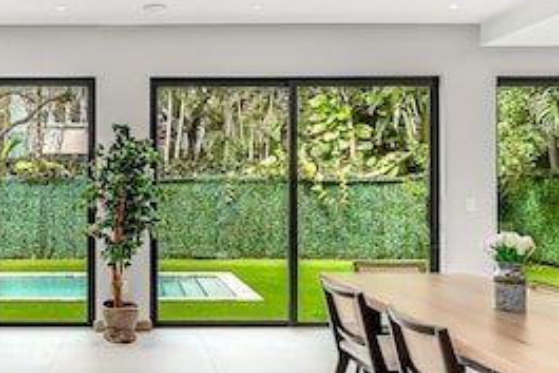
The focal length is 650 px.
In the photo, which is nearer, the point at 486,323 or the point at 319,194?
the point at 486,323

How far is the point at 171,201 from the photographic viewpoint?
6048 mm

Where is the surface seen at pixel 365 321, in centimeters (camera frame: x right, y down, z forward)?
(39, 65, 330)

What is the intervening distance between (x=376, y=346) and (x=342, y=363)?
579mm

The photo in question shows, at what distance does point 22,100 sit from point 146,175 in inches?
56.8

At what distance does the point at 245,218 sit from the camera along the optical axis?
6.18 m

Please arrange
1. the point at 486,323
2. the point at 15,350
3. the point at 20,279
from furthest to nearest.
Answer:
1. the point at 20,279
2. the point at 15,350
3. the point at 486,323

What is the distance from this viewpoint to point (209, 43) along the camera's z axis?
6.00 m

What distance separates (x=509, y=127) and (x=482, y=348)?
465cm

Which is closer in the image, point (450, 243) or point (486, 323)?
point (486, 323)

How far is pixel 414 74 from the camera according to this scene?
640cm

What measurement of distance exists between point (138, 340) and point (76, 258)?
1.03 metres

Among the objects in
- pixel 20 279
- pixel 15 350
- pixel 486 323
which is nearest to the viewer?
pixel 486 323

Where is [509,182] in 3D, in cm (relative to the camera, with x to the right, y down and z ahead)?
(204, -3, 672)

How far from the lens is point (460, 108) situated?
6.46m

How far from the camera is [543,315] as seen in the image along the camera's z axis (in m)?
3.19

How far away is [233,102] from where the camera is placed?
615cm

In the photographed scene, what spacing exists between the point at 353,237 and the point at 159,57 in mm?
2456

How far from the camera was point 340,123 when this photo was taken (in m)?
6.39

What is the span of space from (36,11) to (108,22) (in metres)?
0.68

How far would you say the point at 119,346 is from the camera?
5164 mm

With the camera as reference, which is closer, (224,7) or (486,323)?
(486,323)

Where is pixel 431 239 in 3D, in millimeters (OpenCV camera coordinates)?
(1327, 490, 6479)
